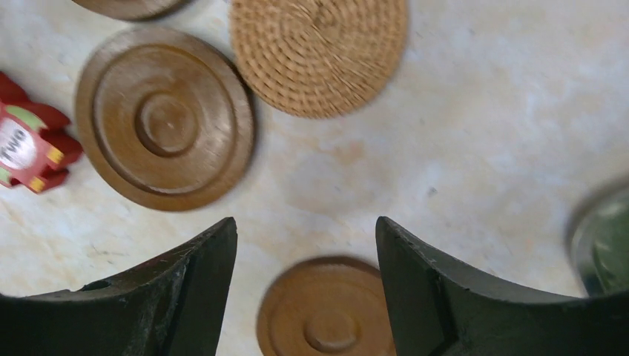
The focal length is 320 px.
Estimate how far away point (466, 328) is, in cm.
6.4
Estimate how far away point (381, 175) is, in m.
0.200
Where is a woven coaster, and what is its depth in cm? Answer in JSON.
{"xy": [320, 47], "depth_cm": 17.6}
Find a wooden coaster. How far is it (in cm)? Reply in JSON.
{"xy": [165, 119], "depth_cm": 19.2}
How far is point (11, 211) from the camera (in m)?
0.224
